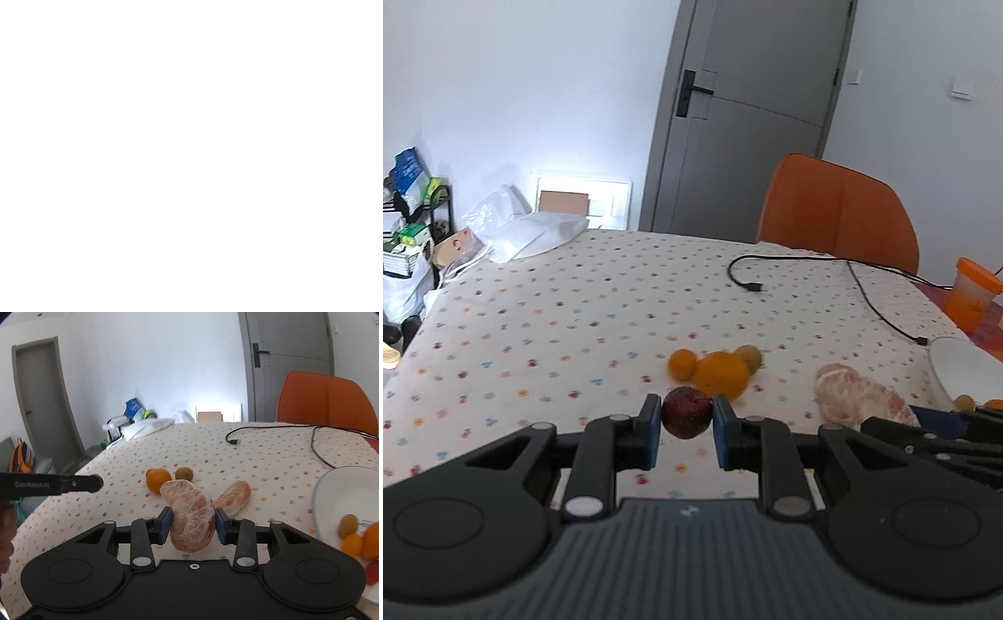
Prompt: Find the distance between the peeled pomelo segment @ (192, 508) and the camera. (in cm) Leave out the unit.
Response: 12.7

Prompt: Find the distance between the white plate @ (331, 492) and the camera. (in cm) Leave out the unit.
Response: 16.8

Prompt: Find the distance between the surface at (160, 549) and the camera. (in cm) Leave out the unit.
Response: 17.7

Prompt: Find the distance between the kiwi @ (184, 473) and the camera. (in cm) Leave out the unit.
Response: 26.7

Prompt: Find the distance between the surface at (103, 378) and the camera. (in cm) Leave out the unit.
Response: 186.7

Prompt: Find the distance between the surface at (94, 533) and the camera. (in cm) Leave out the unit.
Response: 7.5

Prompt: Please tell me the depth of the surface at (115, 535) as seen from the camera. (in cm) Leave out the unit.
Response: 8.1

